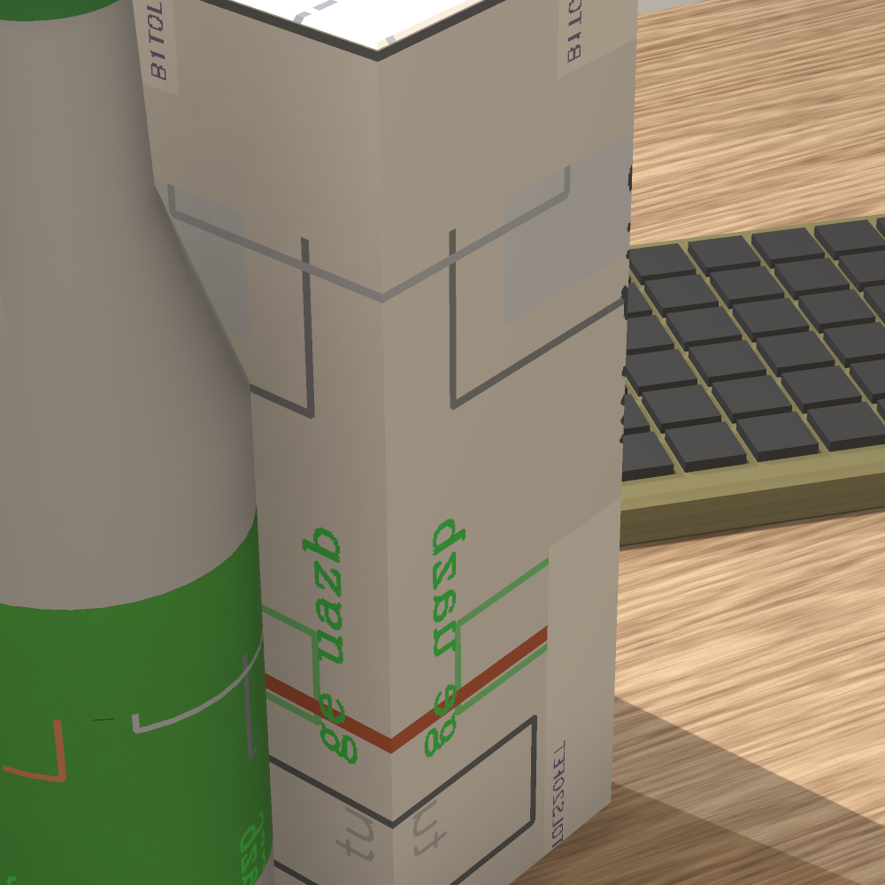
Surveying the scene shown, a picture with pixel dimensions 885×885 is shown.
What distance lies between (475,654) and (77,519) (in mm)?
108

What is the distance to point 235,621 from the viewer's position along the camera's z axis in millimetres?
480

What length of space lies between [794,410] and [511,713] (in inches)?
7.35

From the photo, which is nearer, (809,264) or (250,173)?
(250,173)

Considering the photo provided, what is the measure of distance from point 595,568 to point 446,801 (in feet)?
0.183

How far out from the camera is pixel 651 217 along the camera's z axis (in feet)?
2.724

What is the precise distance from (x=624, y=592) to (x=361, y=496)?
18.1 centimetres

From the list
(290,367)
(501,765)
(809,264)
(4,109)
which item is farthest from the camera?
(809,264)

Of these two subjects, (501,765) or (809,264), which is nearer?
(501,765)

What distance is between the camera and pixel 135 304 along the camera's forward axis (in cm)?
44.5

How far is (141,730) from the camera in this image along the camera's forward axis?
18.69 inches

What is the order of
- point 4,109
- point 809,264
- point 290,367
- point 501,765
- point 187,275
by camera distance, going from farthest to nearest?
point 809,264
point 501,765
point 290,367
point 187,275
point 4,109

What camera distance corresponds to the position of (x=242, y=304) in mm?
493

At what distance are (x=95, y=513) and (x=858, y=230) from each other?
0.385 meters

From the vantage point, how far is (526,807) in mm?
566

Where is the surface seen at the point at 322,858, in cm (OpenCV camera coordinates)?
(-2.4, 8.3, 54.8)

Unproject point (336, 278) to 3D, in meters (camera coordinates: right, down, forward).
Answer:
(-0.018, -0.028, 0.473)

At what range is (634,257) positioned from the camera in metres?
0.772

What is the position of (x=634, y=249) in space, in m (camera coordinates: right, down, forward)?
(0.054, -0.054, 0.777)

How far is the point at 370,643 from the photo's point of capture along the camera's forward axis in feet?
1.671

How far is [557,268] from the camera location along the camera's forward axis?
1.662ft

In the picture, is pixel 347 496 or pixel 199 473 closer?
pixel 199 473

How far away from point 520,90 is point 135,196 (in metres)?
0.075
